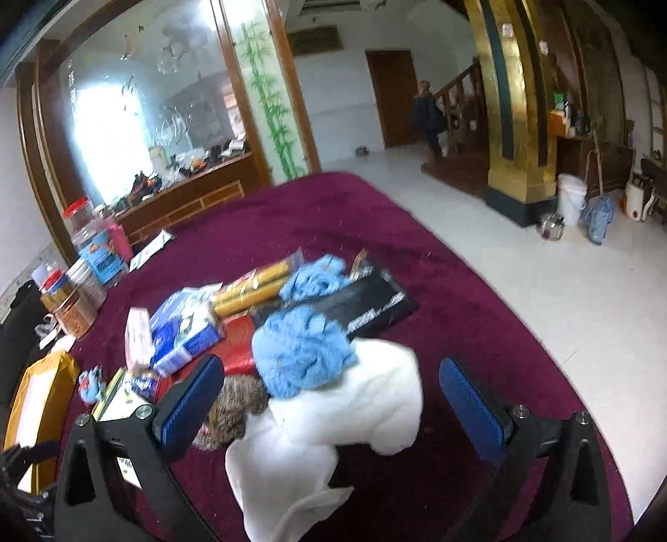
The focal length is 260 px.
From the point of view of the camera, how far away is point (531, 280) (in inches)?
43.84

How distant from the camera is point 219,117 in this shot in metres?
1.00

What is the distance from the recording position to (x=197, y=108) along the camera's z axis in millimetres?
944

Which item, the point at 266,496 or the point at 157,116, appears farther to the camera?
the point at 157,116

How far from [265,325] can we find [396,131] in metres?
4.87

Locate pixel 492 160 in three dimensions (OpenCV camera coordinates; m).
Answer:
(1.292, -0.969, 1.607)

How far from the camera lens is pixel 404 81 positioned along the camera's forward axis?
3.41 meters

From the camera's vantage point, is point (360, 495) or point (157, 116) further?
point (157, 116)

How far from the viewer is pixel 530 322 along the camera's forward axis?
0.93 m

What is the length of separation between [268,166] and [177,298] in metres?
1.03

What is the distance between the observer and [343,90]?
3.45 m

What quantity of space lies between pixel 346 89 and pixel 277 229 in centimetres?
437.1

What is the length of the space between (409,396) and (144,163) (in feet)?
5.12

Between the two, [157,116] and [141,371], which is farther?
[157,116]

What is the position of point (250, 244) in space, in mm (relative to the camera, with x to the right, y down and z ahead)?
(-135, -59, 407)

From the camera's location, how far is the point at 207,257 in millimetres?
410

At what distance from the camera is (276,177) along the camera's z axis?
1.26 meters

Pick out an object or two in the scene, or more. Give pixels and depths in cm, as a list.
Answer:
- limp white cloth (334, 434): 11.9 cm
- counter (437, 275): 23.3 cm
